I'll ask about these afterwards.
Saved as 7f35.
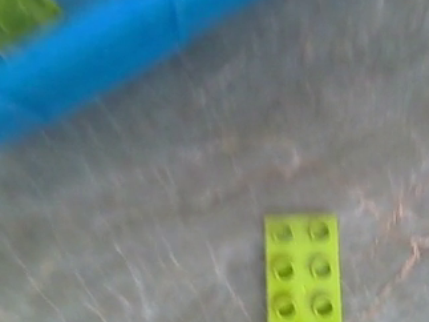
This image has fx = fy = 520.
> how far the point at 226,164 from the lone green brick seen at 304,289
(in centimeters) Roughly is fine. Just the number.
7
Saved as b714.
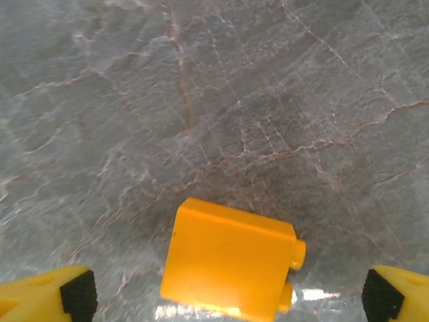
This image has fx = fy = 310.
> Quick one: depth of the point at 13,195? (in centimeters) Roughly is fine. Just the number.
12
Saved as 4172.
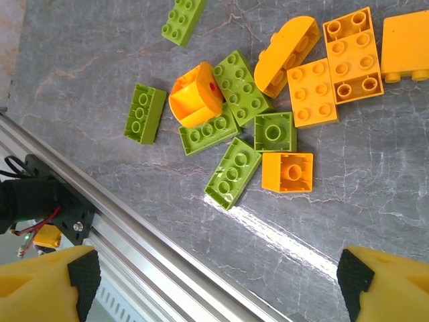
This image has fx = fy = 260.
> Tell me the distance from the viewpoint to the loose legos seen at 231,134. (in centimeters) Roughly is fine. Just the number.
24
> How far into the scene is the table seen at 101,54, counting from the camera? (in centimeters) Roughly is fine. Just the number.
36
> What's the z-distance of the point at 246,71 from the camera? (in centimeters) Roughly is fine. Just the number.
23
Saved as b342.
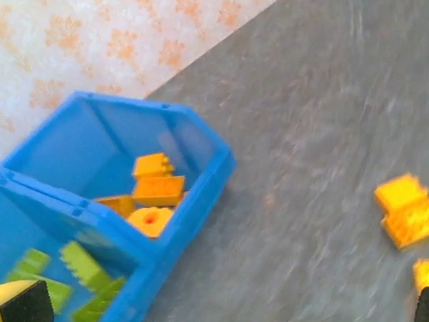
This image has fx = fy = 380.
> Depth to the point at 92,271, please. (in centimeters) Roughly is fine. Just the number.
41
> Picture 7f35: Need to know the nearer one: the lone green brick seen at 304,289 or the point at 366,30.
lone green brick seen at 304,289
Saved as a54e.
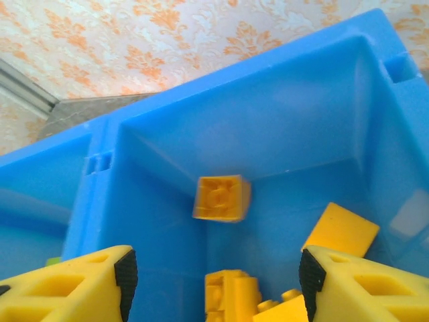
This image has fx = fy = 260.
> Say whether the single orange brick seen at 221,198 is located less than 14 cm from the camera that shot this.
nope
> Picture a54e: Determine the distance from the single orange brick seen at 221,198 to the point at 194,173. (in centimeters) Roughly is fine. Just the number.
3
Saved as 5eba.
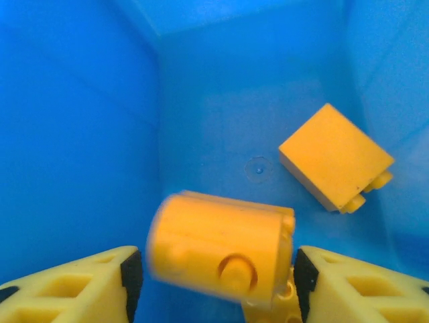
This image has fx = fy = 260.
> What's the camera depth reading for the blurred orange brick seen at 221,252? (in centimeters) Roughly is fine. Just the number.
8
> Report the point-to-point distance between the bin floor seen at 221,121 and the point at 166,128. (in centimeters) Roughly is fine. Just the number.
4
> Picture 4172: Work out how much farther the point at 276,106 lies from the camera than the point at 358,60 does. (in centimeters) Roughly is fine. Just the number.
5
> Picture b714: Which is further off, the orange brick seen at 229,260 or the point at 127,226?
point at 127,226
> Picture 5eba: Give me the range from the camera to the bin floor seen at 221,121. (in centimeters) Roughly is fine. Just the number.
17
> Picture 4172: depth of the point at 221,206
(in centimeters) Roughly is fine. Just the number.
25
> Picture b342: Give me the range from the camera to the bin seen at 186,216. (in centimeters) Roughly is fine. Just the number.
40
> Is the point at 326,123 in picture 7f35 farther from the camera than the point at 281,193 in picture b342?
nope
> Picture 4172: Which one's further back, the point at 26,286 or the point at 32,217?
point at 32,217
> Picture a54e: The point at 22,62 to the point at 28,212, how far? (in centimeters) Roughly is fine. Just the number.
29
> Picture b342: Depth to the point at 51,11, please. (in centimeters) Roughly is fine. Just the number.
55
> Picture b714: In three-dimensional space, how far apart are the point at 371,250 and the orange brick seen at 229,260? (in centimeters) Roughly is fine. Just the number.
5
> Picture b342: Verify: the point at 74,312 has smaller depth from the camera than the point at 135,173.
yep
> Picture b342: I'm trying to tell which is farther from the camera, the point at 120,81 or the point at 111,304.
point at 120,81
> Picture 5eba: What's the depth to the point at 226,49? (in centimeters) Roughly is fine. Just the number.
18
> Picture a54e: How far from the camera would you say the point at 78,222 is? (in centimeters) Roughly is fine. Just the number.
13
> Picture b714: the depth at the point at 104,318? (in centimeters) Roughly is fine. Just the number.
12
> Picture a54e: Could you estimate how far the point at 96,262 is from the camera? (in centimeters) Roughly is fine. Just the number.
8
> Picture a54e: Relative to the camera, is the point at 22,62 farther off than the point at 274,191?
yep
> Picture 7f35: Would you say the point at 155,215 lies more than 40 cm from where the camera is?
nope
